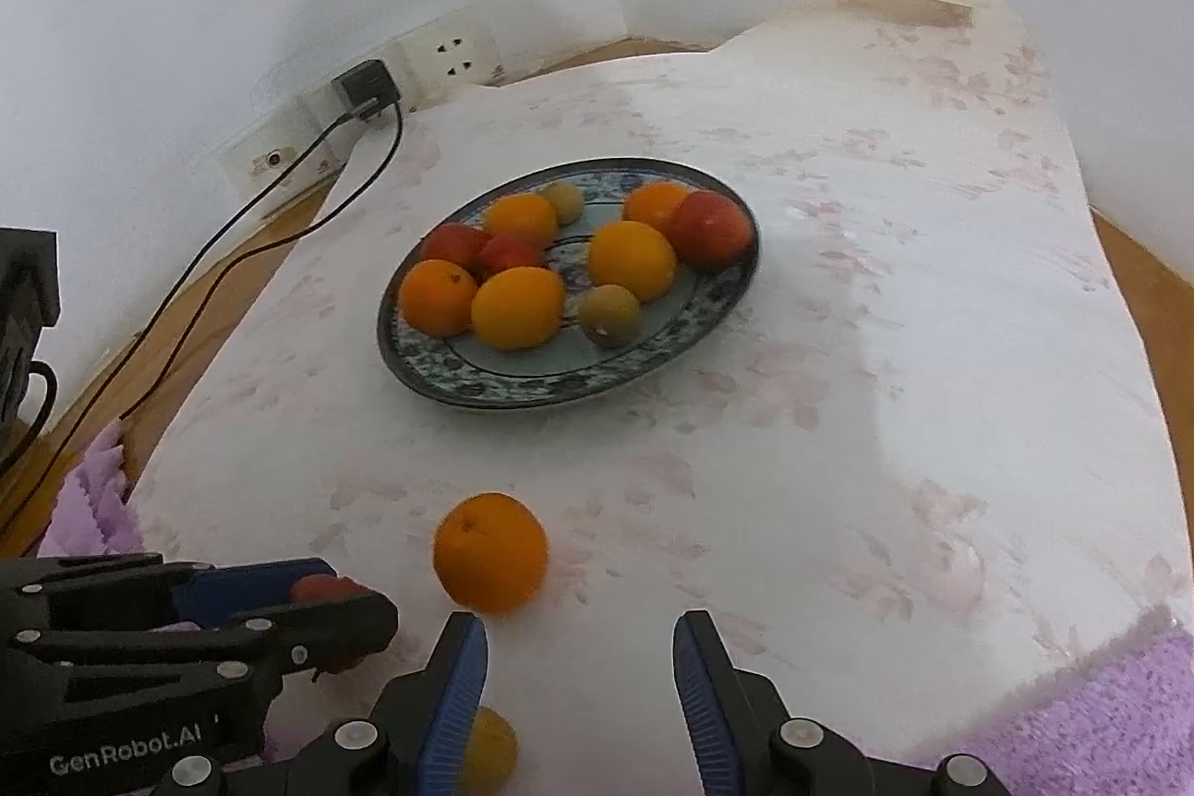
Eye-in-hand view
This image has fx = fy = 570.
<question>When shrinking the frame from the left edge only, which survives the crop longest, the orange fruit located at column 491, row 542 or the red apple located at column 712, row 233?
[A] the orange fruit [B] the red apple</question>
<answer>[B]</answer>
<question>If someone said the orange fruit located at column 491, row 542 is to the right of the red apple in this photo, would they be wrong?
[A] yes [B] no</question>
<answer>[A]</answer>
